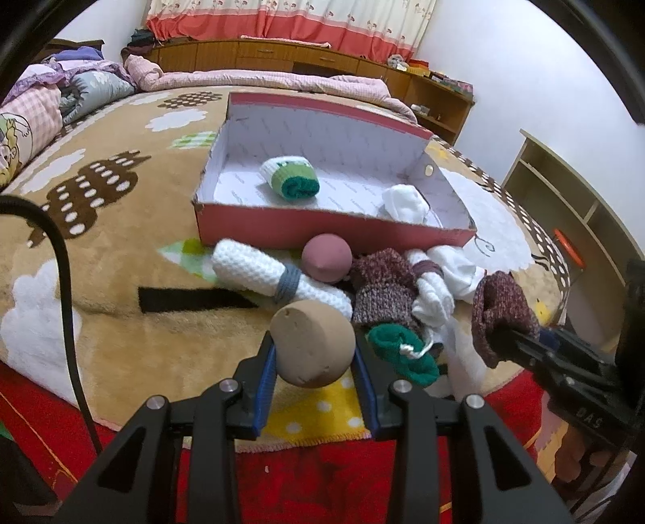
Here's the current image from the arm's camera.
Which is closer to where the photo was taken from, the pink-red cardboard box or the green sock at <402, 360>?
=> Looks like the green sock.
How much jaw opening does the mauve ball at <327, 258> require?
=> Close to 1.5 in.
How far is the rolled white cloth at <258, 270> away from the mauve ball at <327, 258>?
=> My estimate is 1.9 in.
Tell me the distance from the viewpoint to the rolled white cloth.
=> That's 6.3 in.
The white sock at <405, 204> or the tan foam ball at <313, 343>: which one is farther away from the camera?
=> The white sock, by depth.
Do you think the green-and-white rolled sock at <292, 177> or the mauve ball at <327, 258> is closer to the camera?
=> Pretty sure it's the mauve ball.
